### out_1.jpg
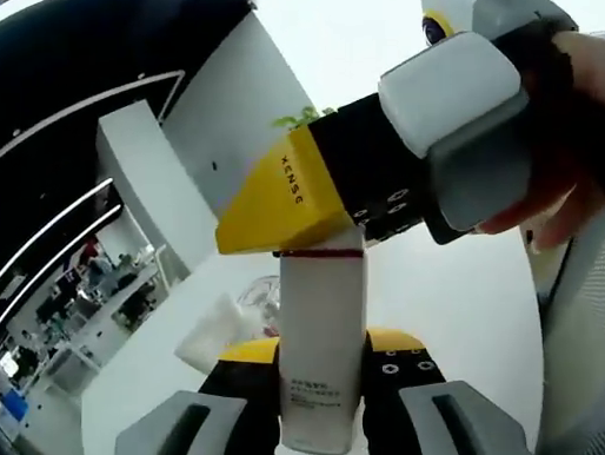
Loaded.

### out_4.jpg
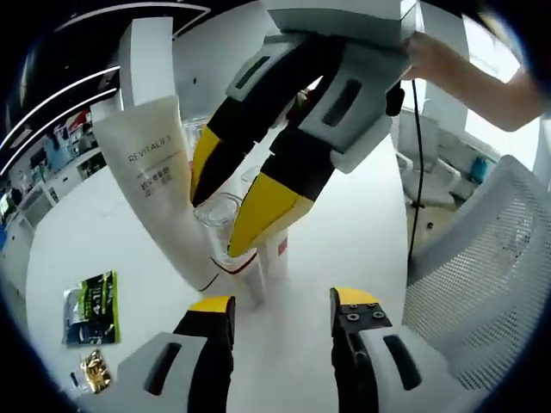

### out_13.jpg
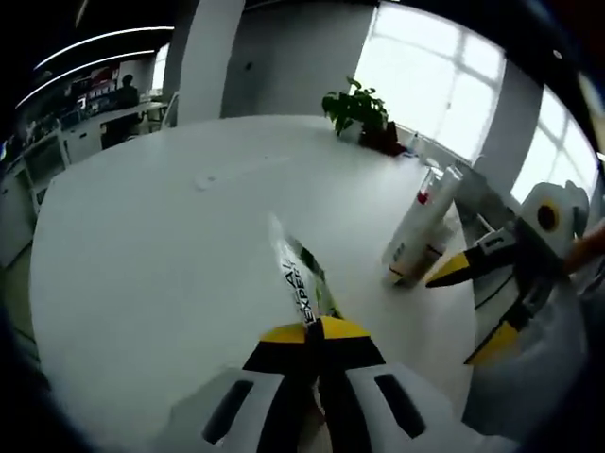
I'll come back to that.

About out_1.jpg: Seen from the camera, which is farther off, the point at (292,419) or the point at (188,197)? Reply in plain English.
Comparing how far the point at (292,419) and the point at (188,197) are from the camera, the farther is the point at (188,197).
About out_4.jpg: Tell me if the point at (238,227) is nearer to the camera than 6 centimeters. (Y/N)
N
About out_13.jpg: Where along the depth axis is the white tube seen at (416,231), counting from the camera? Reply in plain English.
The depth of the white tube seen at (416,231) is 21 centimeters.
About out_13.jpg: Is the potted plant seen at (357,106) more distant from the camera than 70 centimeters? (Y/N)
Y
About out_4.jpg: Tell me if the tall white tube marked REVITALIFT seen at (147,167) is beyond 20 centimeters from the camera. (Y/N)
N
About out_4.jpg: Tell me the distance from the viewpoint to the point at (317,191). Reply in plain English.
From where the picture was taken, the point at (317,191) is about 7 centimeters away.
